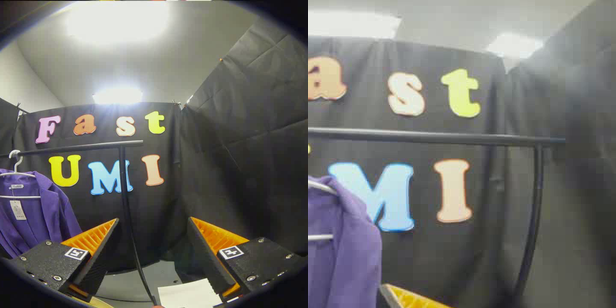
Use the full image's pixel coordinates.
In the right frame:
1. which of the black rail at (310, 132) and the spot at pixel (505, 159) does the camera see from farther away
The spot at pixel (505, 159).
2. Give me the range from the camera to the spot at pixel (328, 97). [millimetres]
1233 millimetres.
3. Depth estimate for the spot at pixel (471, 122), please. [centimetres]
154.0 centimetres.
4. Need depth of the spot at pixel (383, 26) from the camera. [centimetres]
331.9 centimetres.
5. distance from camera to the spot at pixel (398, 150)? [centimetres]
131.7 centimetres.
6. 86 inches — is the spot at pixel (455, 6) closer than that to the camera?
No.
